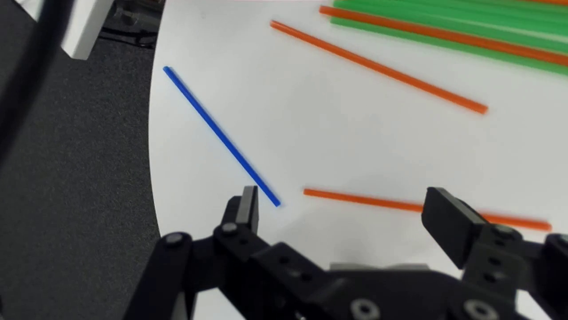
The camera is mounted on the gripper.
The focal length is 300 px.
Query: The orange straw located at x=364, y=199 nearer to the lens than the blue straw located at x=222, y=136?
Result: yes
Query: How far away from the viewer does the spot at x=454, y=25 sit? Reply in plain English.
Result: Looks like 29.3 cm.
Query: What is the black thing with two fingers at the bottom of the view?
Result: It's a gripper, likely the one the camera is mounted on.
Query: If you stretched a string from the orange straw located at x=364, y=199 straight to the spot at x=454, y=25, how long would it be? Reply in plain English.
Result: It comes to 20.2 cm.
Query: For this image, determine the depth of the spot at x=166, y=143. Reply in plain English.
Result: Somewhere near 45.5 cm.
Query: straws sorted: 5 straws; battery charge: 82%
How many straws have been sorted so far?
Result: 5 straws have been sorted so far.
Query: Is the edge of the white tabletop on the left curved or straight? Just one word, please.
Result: Curved
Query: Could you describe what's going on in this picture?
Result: A black gripper reaches in over a white table with thin, colourful sticks that look like straws scattered on it. One is blue and several are orange, with a bunch of green ones at the upper right. Dark grey floor shows on the left.
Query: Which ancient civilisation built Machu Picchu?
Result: The Inca
